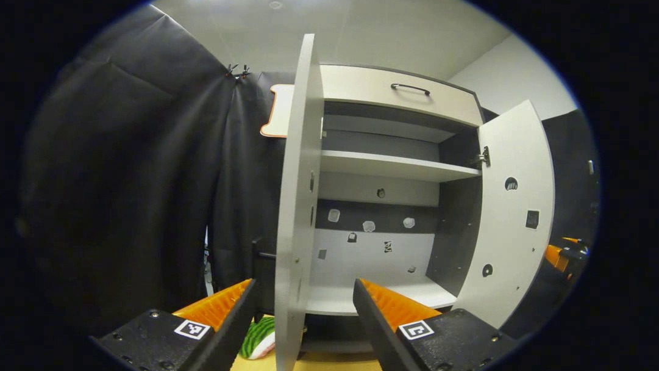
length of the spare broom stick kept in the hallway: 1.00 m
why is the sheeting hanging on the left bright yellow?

it's not yellow, it's black

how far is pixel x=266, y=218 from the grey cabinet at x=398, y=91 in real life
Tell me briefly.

approx 65.8 centimetres

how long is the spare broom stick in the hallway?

the spare broom stick is 1.00 m long.

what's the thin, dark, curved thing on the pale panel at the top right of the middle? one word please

handle

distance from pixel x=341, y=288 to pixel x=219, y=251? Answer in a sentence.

I get 45.9 centimetres.

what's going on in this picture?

a gripper with orange fingers is facing an open white and grey cabinet with empty shelves, with black sheeting hanging on the left.

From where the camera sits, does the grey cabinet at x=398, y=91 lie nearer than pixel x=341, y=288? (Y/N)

Y

